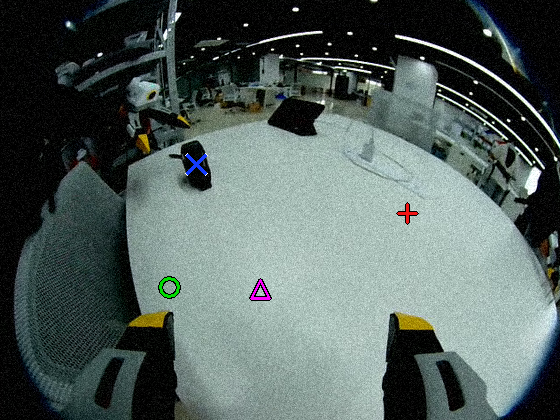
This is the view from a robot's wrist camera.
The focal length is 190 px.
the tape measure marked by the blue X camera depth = 348 millimeters
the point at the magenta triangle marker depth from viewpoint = 202 millimeters
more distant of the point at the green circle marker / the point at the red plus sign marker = the point at the red plus sign marker
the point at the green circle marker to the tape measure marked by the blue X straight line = 248 millimeters
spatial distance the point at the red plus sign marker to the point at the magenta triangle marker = 310 millimeters
